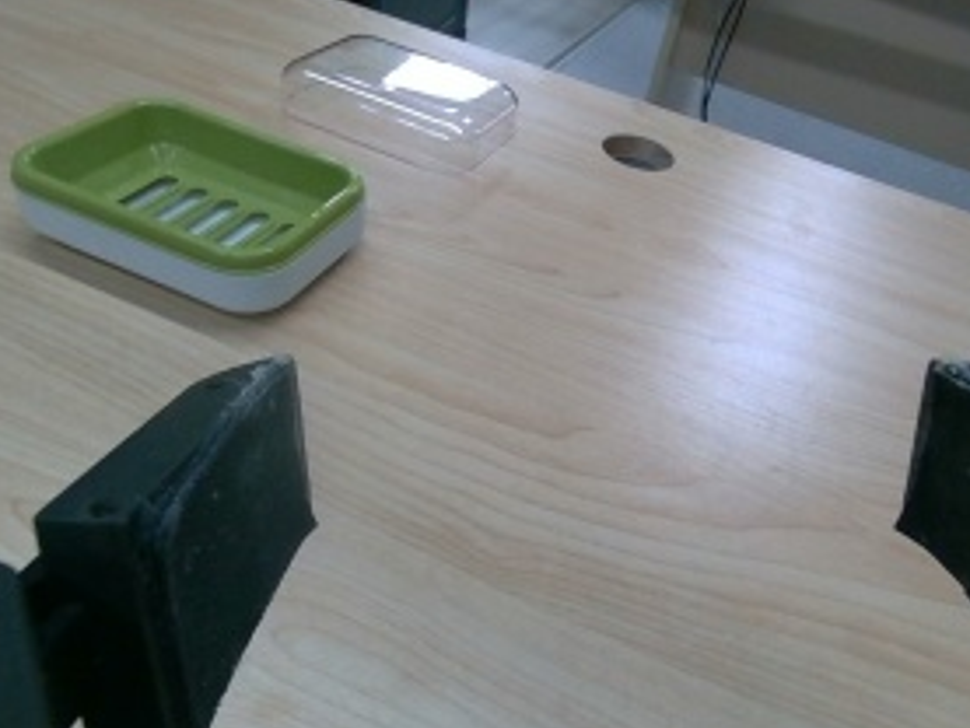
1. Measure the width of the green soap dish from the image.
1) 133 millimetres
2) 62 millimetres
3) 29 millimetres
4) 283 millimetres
1
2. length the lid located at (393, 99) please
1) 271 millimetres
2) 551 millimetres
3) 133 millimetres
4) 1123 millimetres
3
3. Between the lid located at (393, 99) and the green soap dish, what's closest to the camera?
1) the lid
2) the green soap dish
2
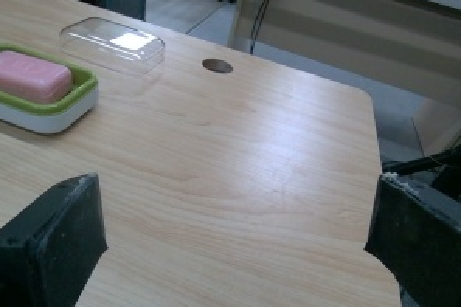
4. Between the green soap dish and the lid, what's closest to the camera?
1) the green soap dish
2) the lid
1
